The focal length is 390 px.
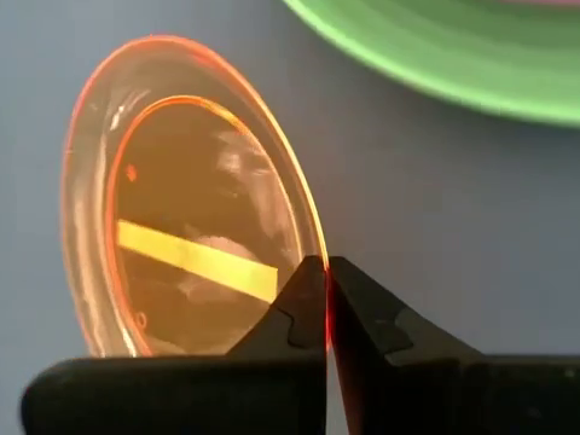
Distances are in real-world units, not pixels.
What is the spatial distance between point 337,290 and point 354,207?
0.073 meters

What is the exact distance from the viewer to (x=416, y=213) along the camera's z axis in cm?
14.5

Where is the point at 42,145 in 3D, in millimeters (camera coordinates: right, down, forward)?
(-138, -40, 216)

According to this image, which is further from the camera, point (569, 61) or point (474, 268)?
point (474, 268)

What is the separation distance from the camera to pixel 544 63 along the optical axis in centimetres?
10.7

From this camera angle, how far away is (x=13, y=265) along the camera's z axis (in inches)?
9.08

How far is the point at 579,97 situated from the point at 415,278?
7.6 centimetres

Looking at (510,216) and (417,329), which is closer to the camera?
(417,329)

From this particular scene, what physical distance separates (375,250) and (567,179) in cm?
6.7

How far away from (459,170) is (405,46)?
0.048 meters

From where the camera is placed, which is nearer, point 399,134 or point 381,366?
point 381,366

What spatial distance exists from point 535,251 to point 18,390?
28.4cm

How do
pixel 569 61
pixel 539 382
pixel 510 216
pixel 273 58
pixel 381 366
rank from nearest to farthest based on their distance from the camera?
pixel 539 382 → pixel 381 366 → pixel 569 61 → pixel 510 216 → pixel 273 58

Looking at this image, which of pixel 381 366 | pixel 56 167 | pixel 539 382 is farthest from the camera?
pixel 56 167

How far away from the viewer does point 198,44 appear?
173 millimetres

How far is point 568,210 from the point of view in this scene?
128mm

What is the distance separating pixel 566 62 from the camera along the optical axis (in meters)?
0.105

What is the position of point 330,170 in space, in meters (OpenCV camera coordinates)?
(0.016, -0.018, 0.156)

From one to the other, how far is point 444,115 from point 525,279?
0.063 metres

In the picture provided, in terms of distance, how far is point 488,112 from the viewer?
134 millimetres

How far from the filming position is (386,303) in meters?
0.076

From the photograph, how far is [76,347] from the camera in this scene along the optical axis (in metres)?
0.213

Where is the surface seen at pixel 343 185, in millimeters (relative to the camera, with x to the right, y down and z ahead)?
(21, -13, 155)
